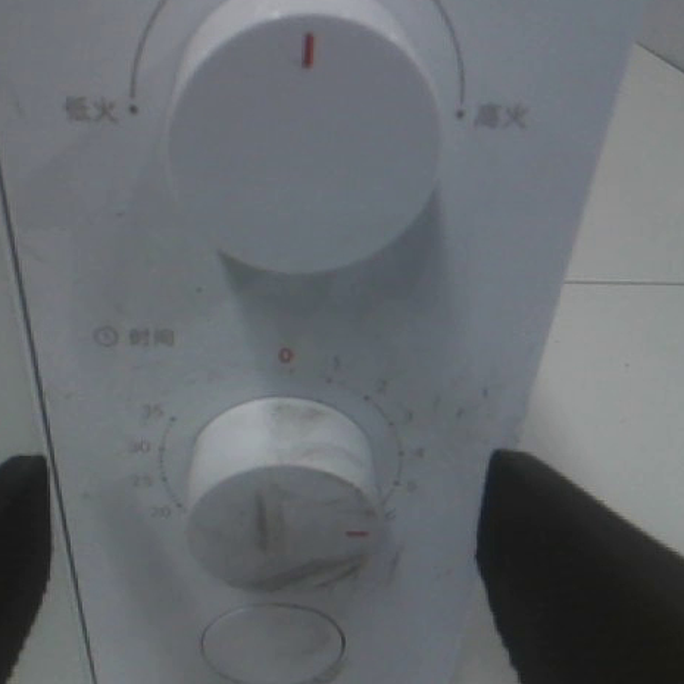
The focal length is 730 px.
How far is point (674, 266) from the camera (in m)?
0.468
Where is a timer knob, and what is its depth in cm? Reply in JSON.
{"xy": [281, 489], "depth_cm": 13.6}
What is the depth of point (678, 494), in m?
0.303
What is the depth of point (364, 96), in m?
0.099
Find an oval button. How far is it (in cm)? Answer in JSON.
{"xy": [269, 643], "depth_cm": 19.0}
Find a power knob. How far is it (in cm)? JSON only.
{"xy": [303, 144], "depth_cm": 10.2}
